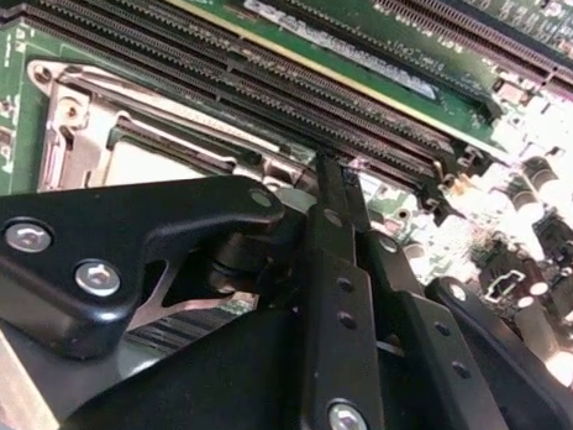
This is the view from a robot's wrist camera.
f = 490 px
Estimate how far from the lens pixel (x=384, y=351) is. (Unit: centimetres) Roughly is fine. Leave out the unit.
9

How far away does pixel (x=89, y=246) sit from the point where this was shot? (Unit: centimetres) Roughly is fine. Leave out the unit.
8

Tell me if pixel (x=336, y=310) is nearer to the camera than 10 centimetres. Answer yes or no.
yes

